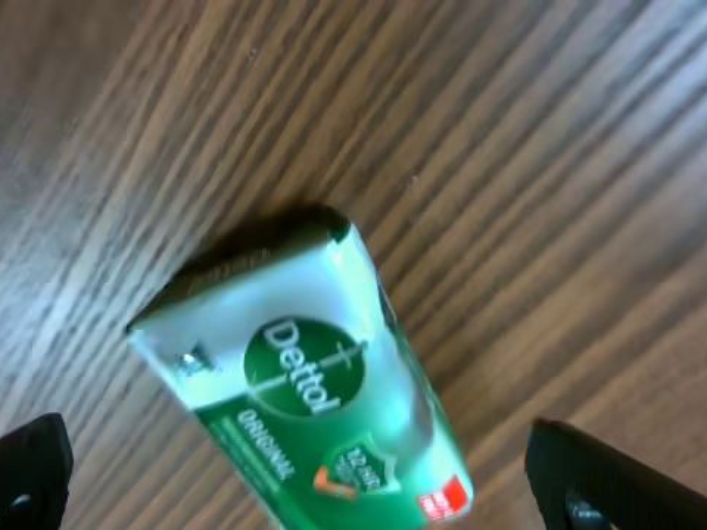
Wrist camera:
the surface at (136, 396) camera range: 0.143 m.
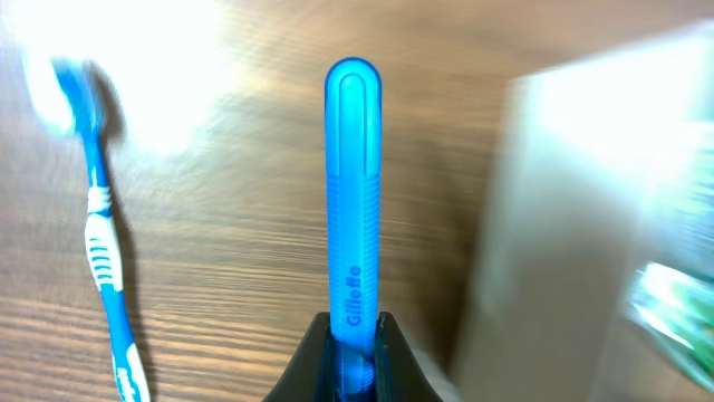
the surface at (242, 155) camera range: 0.185 m.
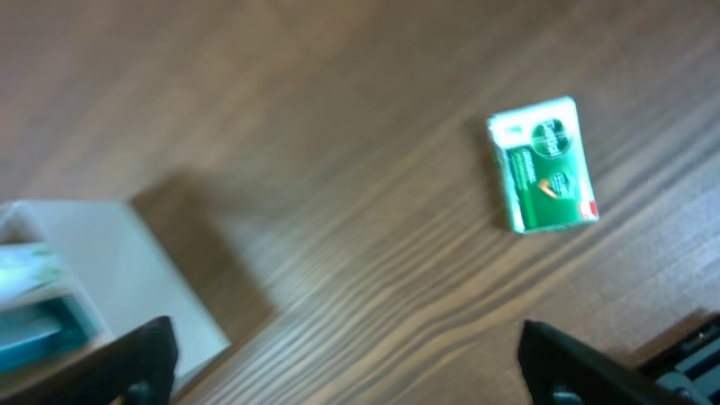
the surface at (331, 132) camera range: 0.323 m.
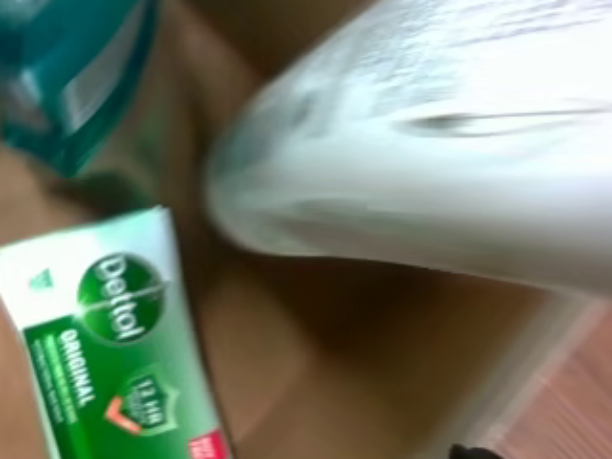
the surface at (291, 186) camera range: 0.120 m.
